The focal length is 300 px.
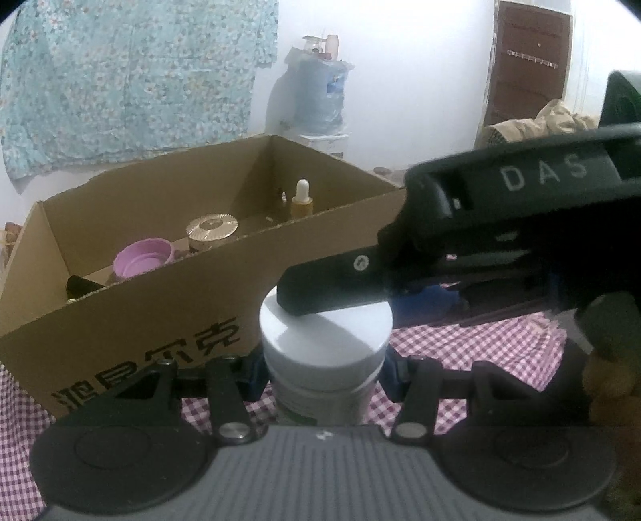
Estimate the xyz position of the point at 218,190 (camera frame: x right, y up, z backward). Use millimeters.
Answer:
(-132, 113, -366)

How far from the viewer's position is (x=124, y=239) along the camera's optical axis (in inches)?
12.10

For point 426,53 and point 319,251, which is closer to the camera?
point 319,251

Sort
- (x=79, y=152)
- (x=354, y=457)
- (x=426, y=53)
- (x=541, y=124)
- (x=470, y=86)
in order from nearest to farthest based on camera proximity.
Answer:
(x=354, y=457), (x=541, y=124), (x=79, y=152), (x=426, y=53), (x=470, y=86)

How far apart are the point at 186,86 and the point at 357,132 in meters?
1.140

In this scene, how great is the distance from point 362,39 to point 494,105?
1.826 metres

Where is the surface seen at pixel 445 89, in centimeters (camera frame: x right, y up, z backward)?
(109.5, 161.6, -203.1)

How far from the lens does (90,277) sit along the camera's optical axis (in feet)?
0.952

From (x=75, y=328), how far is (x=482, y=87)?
3466 millimetres

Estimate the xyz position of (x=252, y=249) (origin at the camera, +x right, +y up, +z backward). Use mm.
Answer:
(-41, 17, -182)

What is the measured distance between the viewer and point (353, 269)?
8.9 centimetres

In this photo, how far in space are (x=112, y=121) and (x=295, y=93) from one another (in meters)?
0.969

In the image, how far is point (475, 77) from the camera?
84.92 inches

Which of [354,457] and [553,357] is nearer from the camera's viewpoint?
[354,457]

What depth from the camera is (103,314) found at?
139 mm

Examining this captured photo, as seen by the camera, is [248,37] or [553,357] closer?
[553,357]

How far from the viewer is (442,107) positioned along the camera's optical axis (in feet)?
6.993

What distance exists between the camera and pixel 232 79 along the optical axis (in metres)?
1.235

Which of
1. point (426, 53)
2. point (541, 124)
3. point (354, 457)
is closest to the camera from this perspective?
point (354, 457)

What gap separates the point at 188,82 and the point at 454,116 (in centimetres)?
230.3

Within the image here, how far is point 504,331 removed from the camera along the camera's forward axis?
0.295 m

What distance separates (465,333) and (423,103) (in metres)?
2.325

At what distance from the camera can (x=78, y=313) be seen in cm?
12.7
